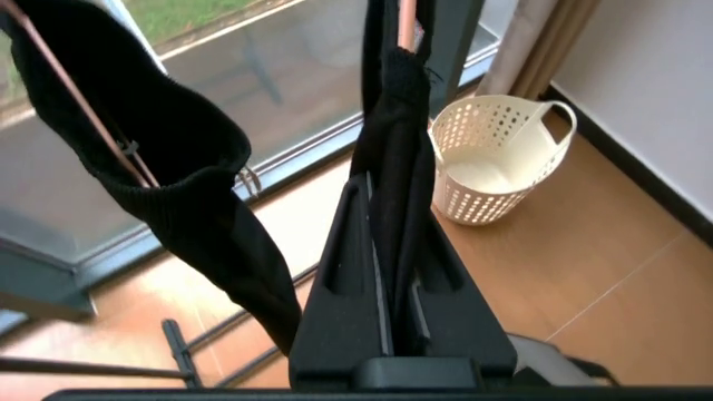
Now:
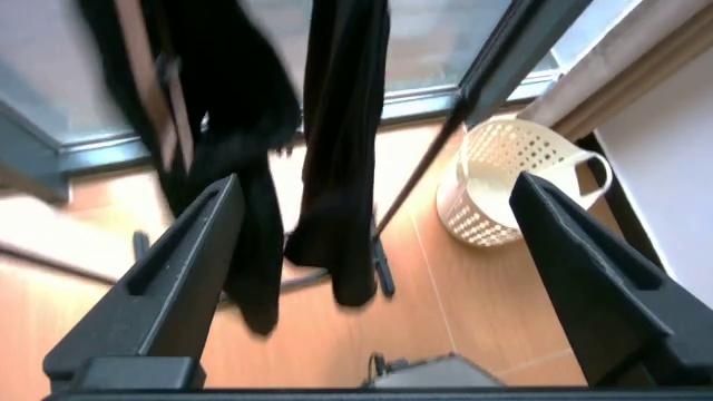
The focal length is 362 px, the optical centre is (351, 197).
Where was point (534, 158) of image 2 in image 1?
[503, 126]
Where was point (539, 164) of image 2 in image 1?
[510, 129]
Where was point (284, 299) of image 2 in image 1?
hidden
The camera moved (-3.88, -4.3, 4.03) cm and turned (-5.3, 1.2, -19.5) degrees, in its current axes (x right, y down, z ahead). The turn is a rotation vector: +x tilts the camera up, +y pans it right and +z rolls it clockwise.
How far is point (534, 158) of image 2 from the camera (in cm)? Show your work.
Same point in image 1: (503, 126)
Lens distortion: small
Without the rotation = (503, 126) rotated by (5.3, -1.2, 19.5) degrees = (517, 146)
Parallax in x = 517 - 534 = -17 px
Pixels from centre = 517 - 351 = 166 px
Depth = (focal length * move right - pixels from centre * move ahead) / parallax = (362 * (-3.88) - 166 * 4.03) / (-17) = (-1404.56 - 668.98) / (-17) = -2073.54 / (-17) = 122.0 cm
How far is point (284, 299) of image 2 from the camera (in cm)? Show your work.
Same point in image 1: hidden, so can't triangulate
Depth: about 109.5 cm
